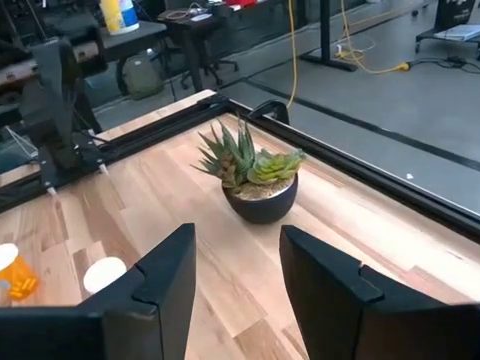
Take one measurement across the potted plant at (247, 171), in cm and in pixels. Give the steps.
True span ≈ 14.3 cm
Edges: (200, 149), (295, 195)
Apparent span = √((295 - 200)² + (195 - 149)²) = 106 px
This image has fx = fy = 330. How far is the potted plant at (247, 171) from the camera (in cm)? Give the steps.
Depth = focal length · true span / apparent span = 330 · 14.3 / 106 = 44.5 cm
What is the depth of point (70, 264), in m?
0.463
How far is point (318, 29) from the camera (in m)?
3.845
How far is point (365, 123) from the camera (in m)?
2.240
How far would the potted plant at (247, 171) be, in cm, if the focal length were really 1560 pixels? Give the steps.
Depth = focal length · true span / apparent span = 1560 · 14.3 / 106 = 210.5 cm
